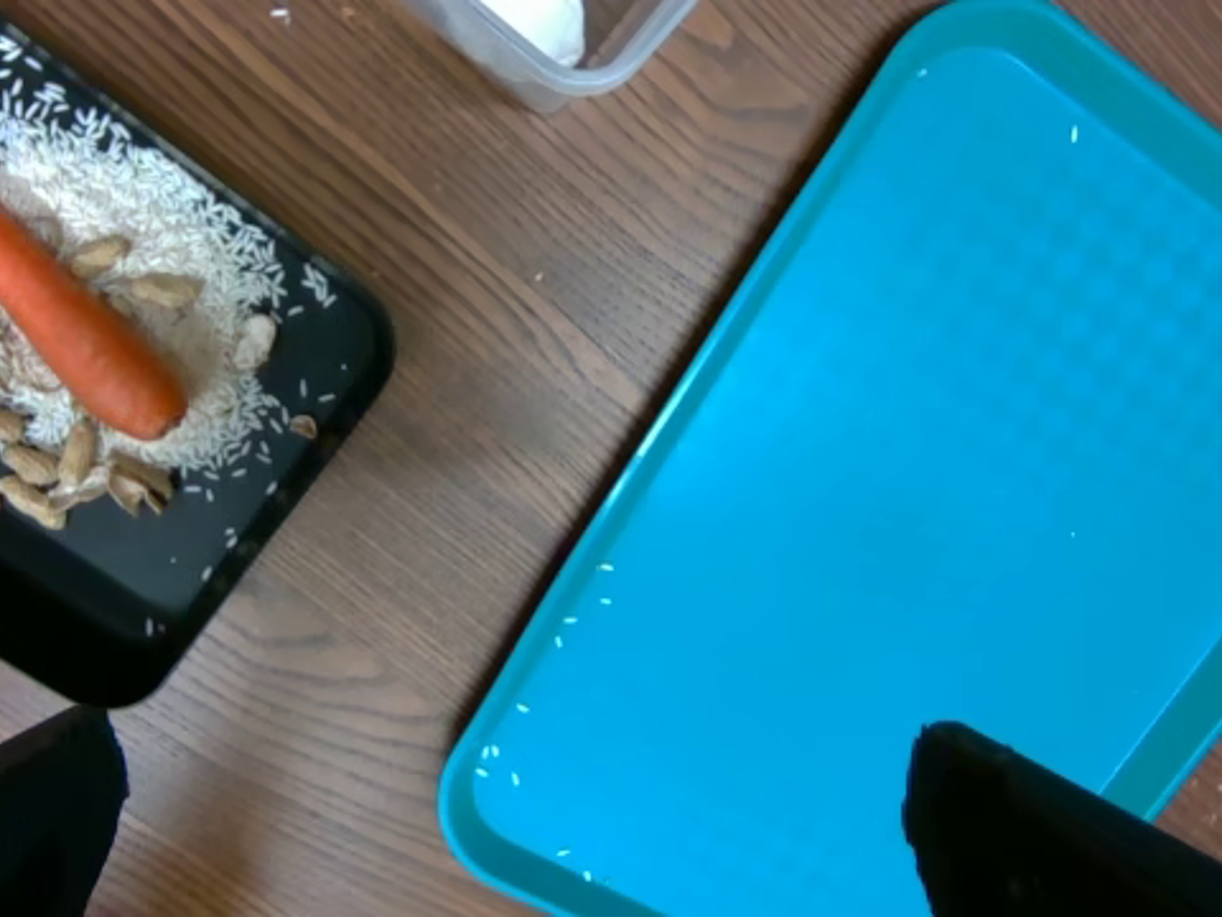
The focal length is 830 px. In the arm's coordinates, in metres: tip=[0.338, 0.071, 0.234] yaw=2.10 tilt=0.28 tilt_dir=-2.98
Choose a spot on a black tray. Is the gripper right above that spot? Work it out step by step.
Black tray: pixel (87, 599)
Spot straight below the gripper: (456, 426)
Offset right in the image ≈ -0.147 m
Offset up in the image ≈ -0.069 m
Image right, in the arm's axes = (cos(yaw), sin(yaw)) = (cos(2.10), sin(2.10)) = (-0.505, 0.863)
Image up, in the arm's axes = (-sin(yaw), cos(yaw)) = (-0.863, -0.505)
Move = offset right × image right + offset up × image up = -0.147 × (-0.505, 0.863) + (-0.069) × (-0.863, -0.505) = (0.134, -0.092) m
Goal = tip + move = (0.338, 0.071) + (0.134, -0.092) = (0.472, -0.021) m
Length of the move = √(0.134² + (-0.092)²) = 0.163 m
Lined up (within 0.02 m)? 0.163 ≥ 0.02, so no
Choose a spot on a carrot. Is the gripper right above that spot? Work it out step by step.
Carrot: pixel (110, 368)
Spot straight below the gripper: (456, 426)
Offset right in the image ≈ -0.117 m
Offset up in the image ≈ 0.026 m
Image right, in the arm's axes = (cos(yaw), sin(yaw)) = (cos(2.10), sin(2.10)) = (-0.505, 0.863)
Image up, in the arm's axes = (-sin(yaw), cos(yaw)) = (-0.863, -0.505)
Move = offset right × image right + offset up × image up = -0.117 × (-0.505, 0.863) + 0.026 × (-0.863, -0.505) = (0.037, -0.114) m
Goal = tip + move = (0.338, 0.071) + (0.037, -0.114) = (0.375, -0.043) m
Length of the move = √(0.037² + (-0.114)²) = 0.120 m
Lined up (within 0.02 m)? 0.120 ≥ 0.02, so no
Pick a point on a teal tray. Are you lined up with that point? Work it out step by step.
Teal tray: pixel (963, 513)
Spot straight below the gripper: (456, 426)
Offset right in the image ≈ 0.217 m
Offset up in the image ≈ -0.038 m
Image right, in the arm's axes = (cos(yaw), sin(yaw)) = (cos(2.10), sin(2.10)) = (-0.505, 0.863)
Image up, in the arm's axes = (-sin(yaw), cos(yaw)) = (-0.863, -0.505)
Move = offset right × image right + offset up × image up = 0.217 × (-0.505, 0.863) + (-0.038) × (-0.863, -0.505) = (-0.077, 0.206) m
Goal = tip + move = (0.338, 0.071) + (-0.077, 0.206) = (0.261, 0.277) m
Length of the move = √((-0.077)² + 0.206²) = 0.220 m
Lined up (within 0.02 m)? 0.220 ≥ 0.02, so no
